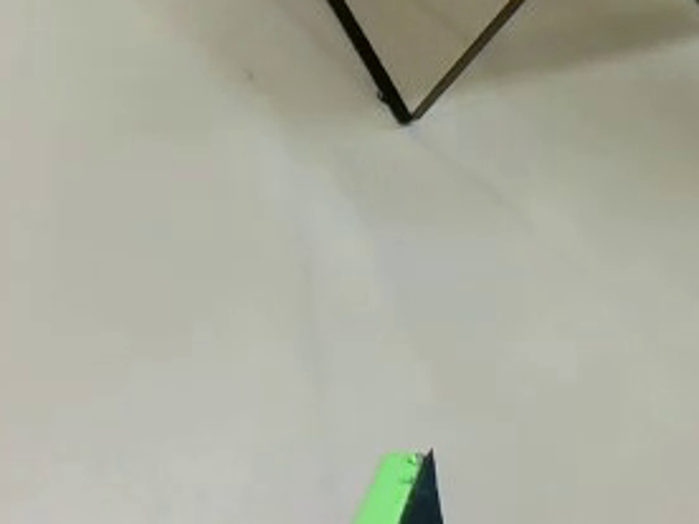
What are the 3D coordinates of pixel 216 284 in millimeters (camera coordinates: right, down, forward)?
(-71, 12, 483)

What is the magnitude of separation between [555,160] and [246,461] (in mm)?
376

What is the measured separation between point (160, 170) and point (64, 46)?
9.6cm

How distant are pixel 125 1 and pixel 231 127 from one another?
4.24 inches

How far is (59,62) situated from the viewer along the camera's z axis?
1.626 feet

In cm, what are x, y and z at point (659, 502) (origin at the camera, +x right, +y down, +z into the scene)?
(21.3, 16.5, 58.8)

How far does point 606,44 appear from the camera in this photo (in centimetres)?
79.8

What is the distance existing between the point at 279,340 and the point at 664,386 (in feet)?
1.023

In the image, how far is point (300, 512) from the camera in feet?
1.442

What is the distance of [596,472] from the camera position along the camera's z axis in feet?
1.871

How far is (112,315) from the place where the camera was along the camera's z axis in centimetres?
43.8

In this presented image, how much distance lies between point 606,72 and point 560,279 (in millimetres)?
243

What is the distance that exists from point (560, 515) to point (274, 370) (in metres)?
0.204

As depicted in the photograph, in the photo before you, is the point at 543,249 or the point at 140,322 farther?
the point at 543,249

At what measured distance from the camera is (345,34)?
25.62 inches

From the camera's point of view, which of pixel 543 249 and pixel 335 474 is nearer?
pixel 335 474

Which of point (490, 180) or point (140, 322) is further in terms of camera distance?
point (490, 180)

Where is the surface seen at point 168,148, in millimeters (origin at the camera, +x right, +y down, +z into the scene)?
(-103, -65, 509)

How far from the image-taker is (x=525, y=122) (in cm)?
70.2

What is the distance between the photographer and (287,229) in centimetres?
53.0

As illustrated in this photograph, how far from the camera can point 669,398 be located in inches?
24.98
